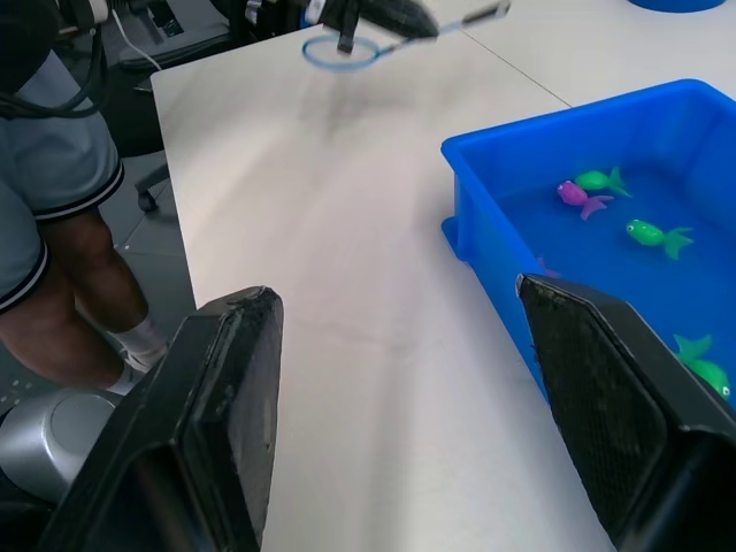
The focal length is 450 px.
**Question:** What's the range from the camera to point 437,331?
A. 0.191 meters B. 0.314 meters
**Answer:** B. 0.314 meters

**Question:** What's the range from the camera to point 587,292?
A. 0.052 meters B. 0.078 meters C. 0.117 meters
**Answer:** B. 0.078 meters

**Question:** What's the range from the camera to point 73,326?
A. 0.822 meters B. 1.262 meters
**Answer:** A. 0.822 meters

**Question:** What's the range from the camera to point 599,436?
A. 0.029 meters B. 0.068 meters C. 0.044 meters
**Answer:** B. 0.068 meters

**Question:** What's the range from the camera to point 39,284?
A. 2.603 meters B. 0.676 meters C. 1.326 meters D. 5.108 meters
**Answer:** B. 0.676 meters

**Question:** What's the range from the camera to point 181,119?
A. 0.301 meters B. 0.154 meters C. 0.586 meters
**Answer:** C. 0.586 meters

